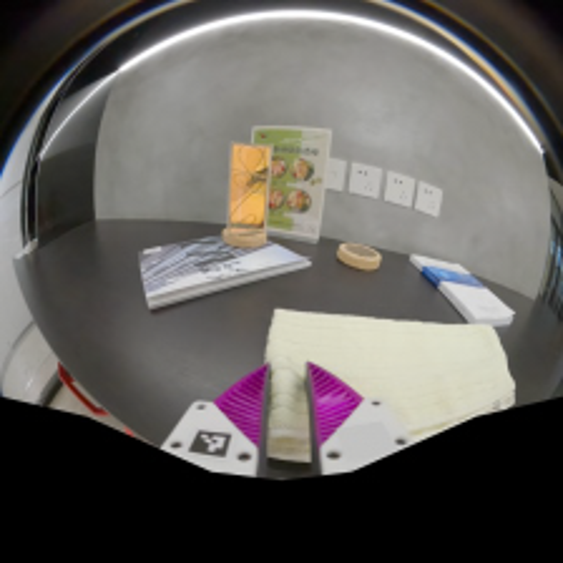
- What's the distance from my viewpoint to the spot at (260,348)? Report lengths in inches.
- 9.1 in
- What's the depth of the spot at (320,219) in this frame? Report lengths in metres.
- 0.552 m
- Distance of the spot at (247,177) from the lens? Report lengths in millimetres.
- 412 mm
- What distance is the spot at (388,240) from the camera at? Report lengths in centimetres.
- 58.3 cm
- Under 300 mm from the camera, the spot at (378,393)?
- Yes
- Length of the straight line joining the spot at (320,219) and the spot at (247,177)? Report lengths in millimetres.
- 227 mm
